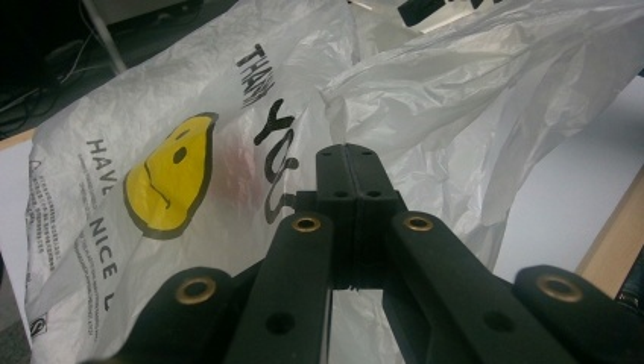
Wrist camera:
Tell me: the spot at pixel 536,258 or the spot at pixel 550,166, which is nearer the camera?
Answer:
The spot at pixel 536,258
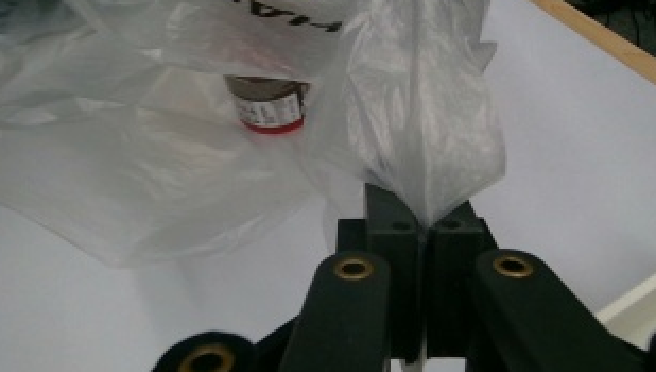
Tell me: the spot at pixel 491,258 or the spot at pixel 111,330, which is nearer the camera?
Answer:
The spot at pixel 491,258
